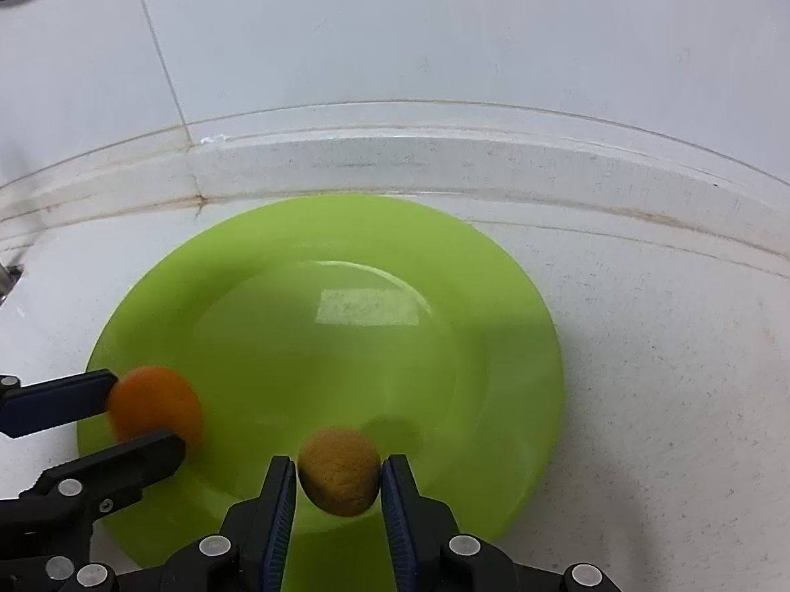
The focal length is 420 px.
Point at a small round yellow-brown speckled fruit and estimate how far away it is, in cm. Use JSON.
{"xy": [337, 459], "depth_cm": 11.2}
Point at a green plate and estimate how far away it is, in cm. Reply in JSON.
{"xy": [371, 314], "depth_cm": 19.6}
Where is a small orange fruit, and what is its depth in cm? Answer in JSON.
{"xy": [150, 399], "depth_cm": 14.8}
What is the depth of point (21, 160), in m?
0.288
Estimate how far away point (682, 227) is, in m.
0.216
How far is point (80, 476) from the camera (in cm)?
9.6
